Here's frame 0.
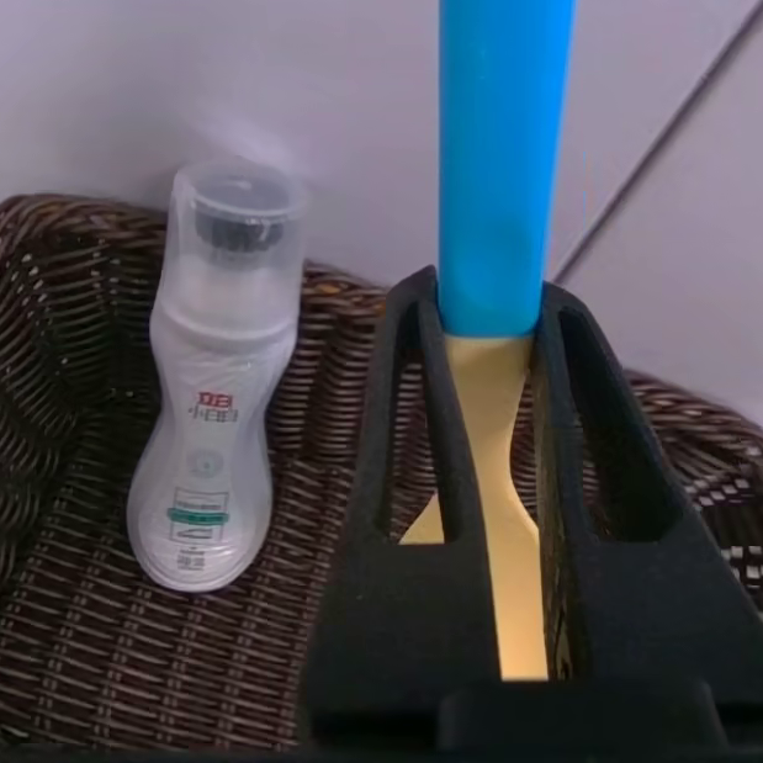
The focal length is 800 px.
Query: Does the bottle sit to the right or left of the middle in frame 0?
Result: Left.
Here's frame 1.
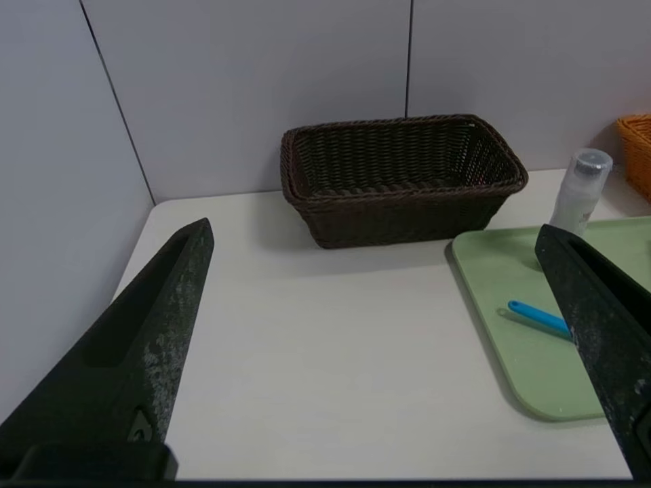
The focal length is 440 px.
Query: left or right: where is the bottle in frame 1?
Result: Right.
